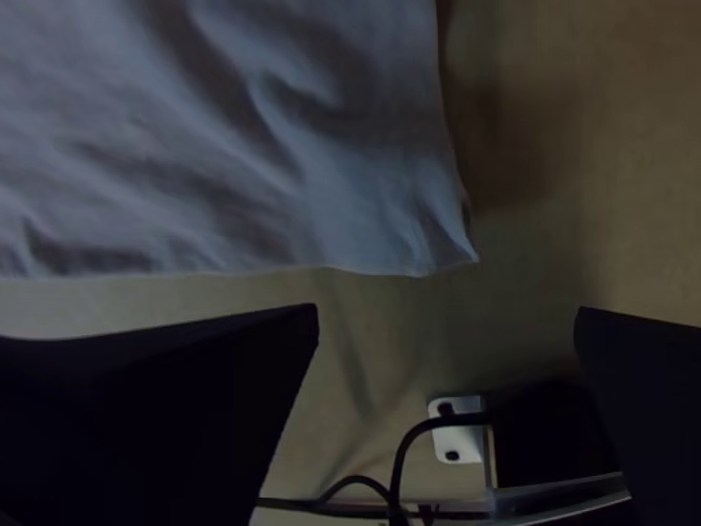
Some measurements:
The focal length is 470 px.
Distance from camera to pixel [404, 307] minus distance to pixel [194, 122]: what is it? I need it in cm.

2.6 centimetres

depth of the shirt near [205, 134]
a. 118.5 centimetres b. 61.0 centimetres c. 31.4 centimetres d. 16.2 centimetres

d. 16.2 centimetres

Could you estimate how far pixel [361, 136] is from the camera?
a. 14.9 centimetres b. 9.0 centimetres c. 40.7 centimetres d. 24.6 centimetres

a. 14.9 centimetres

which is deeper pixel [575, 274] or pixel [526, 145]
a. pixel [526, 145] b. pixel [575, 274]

b. pixel [575, 274]

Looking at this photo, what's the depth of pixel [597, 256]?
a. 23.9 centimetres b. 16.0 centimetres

b. 16.0 centimetres

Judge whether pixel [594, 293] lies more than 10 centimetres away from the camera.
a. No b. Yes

b. Yes

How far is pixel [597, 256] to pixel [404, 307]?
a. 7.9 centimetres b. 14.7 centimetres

a. 7.9 centimetres

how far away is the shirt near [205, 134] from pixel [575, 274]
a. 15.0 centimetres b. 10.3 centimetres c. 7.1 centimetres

a. 15.0 centimetres

